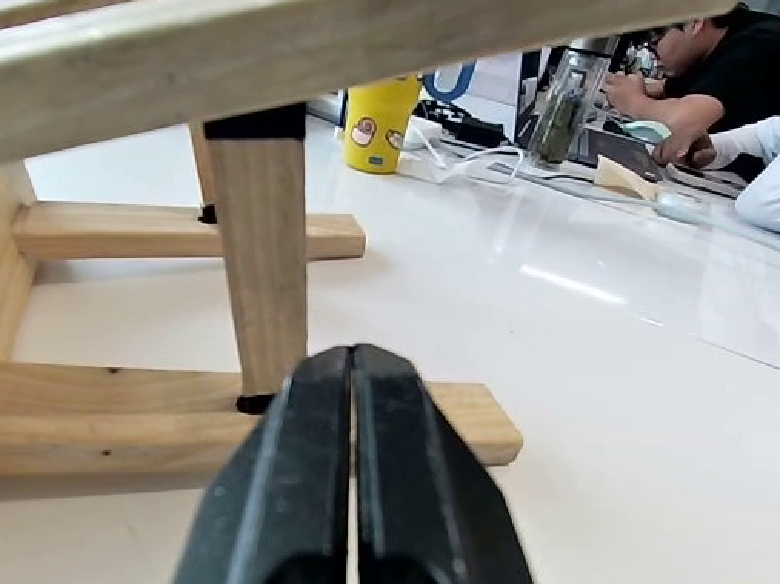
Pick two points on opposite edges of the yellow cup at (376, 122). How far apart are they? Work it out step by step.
Real size ≈ 6.7 cm
Edges: (347, 120), (406, 125)
Apparent size = √((406 - 347)² + (125 - 120)²) = 59 px
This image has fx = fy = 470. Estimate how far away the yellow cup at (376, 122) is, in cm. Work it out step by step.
Depth = focal length · real size / apparent size = 470 · 6.7 / 59 = 53.4 cm
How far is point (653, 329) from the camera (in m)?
0.350
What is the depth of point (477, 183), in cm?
58.3
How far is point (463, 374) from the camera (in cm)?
26.5
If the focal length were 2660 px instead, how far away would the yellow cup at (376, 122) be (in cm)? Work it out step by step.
Depth = focal length · real size / apparent size = 2660 · 6.7 / 59 = 302.1 cm
